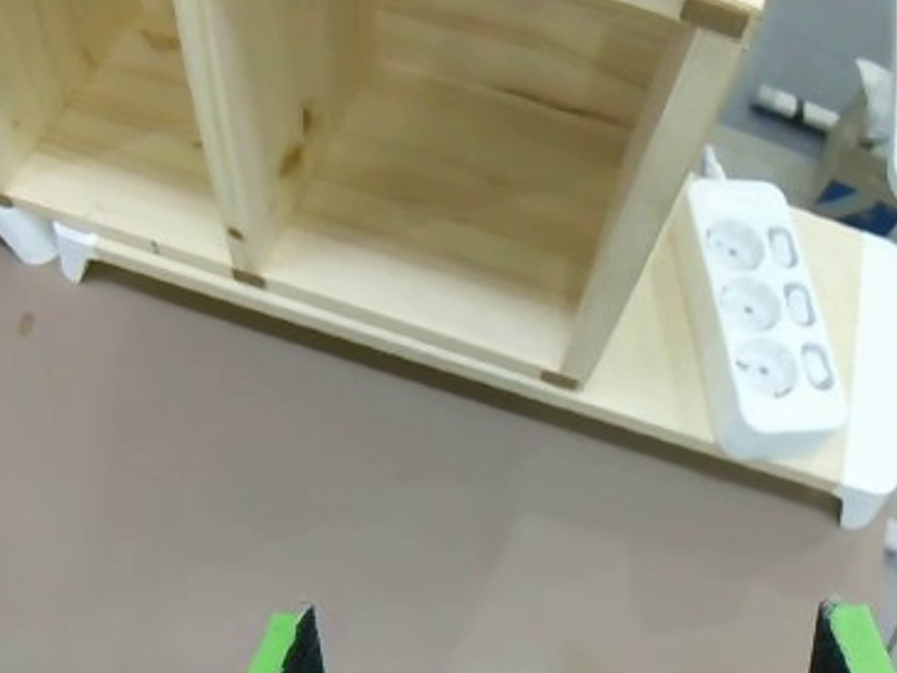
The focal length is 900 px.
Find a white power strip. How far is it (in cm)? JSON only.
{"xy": [772, 378], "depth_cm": 49.7}
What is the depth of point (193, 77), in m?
0.356
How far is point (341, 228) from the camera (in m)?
0.514
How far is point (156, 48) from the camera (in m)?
0.557
